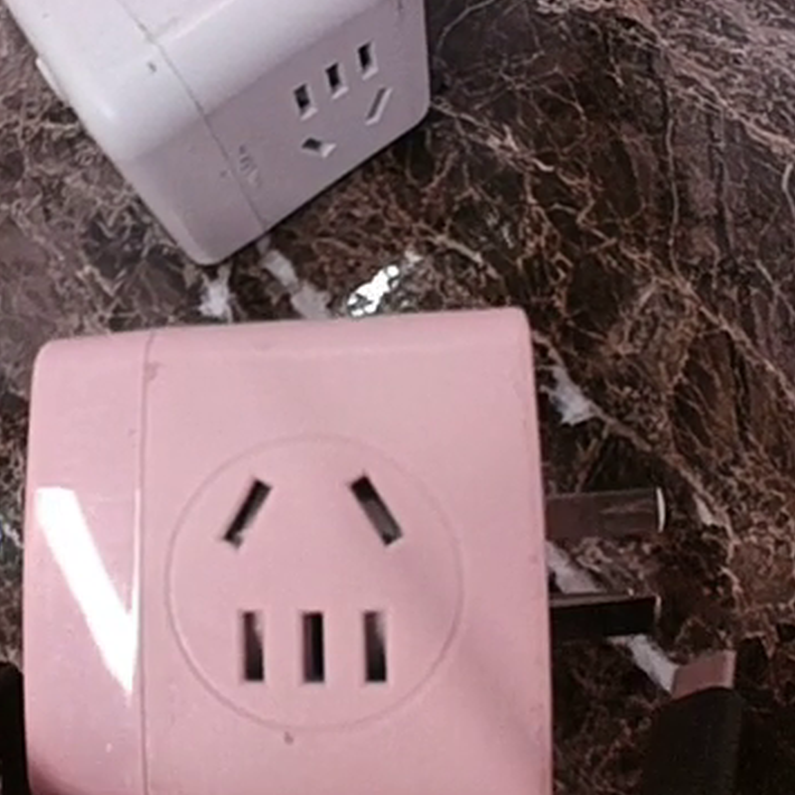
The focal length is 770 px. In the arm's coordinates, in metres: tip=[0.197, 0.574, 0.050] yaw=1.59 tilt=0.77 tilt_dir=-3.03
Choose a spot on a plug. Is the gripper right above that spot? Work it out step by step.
Plug: at (296, 578)
Where the gripper would land: (365, 722)
Offset right in the picture ≈ -0.005 m
Offset up in the picture ≈ 0.019 m
Picture right, in the arm's axes = (cos(yaw), sin(yaw)) = (cos(1.59), sin(1.59)) = (-0.019, 1.000)
Picture up, in the arm's axes = (-sin(yaw), cos(yaw)) = (-1.000, -0.019)
Move = offset right · picture right + offset up · picture up = -0.005 · (-0.019, 1.000) + 0.019 · (-1.000, -0.019) = (-0.019, -0.005) m
New position = tip + move = (0.197, 0.574) + (-0.019, -0.005) = (0.178, 0.569) m
Length of the move = √((-0.019)² + (-0.005)²) = 0.01965 m
Lined up (within 0.02 m)? 0.01965 < 0.02, so yes
